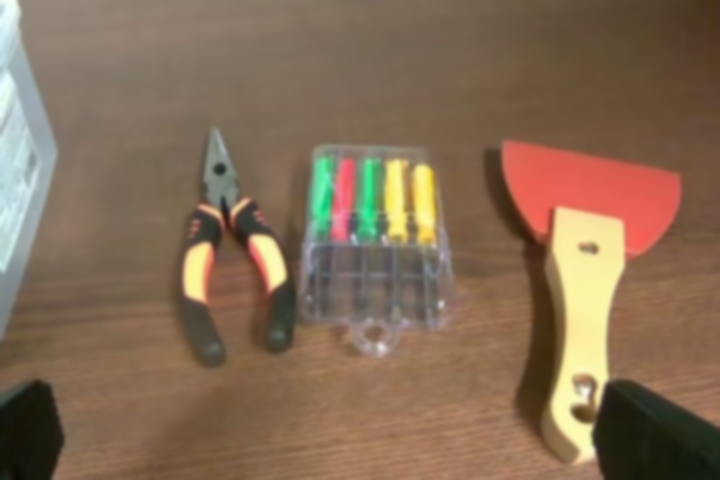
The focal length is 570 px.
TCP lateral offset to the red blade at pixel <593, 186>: right by 15.2cm
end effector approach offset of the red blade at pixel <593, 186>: 21.9cm
